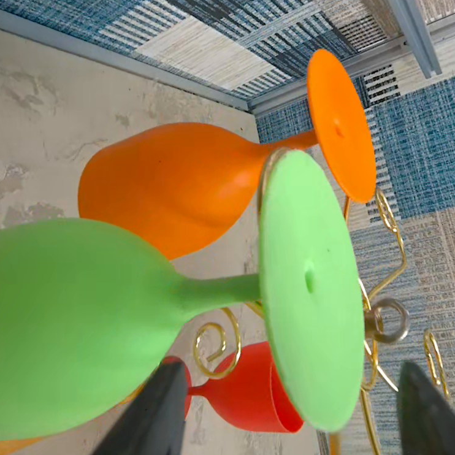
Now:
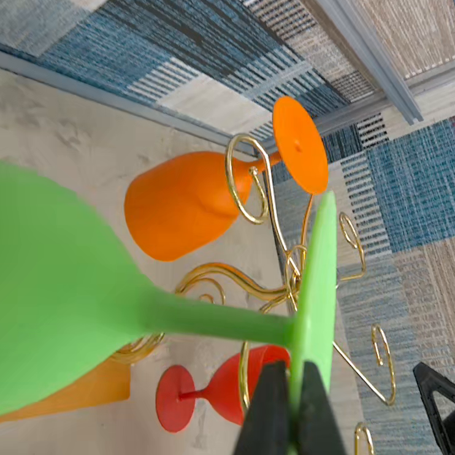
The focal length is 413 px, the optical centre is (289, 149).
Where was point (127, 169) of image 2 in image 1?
[103, 133]
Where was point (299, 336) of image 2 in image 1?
moved
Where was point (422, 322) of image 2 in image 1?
[432, 292]
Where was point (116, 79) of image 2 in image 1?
[84, 21]
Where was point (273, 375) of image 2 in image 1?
on the gripper
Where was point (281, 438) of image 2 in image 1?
on the gripper
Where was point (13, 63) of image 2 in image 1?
out of view
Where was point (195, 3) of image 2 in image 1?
out of view
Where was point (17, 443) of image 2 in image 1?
out of view
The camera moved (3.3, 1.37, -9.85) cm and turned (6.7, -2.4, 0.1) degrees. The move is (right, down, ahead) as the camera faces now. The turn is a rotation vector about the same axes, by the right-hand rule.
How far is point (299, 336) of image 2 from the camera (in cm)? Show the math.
Same point in image 1: it moved, so can't triangulate
Depth ~ 8.9 cm
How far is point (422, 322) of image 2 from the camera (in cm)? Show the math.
Same point in image 1: (432, 292)
Lens distortion: small, but non-square pixels can throw off triangulation
Depth ~ 80.2 cm
